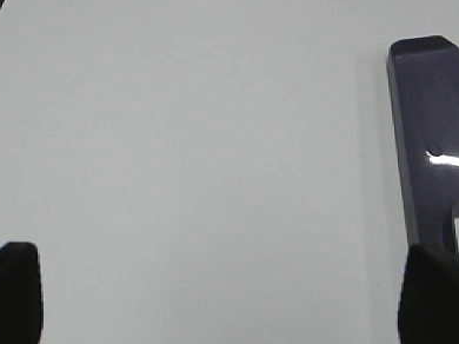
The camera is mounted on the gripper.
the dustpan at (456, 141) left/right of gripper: right
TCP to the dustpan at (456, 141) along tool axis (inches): 12.7
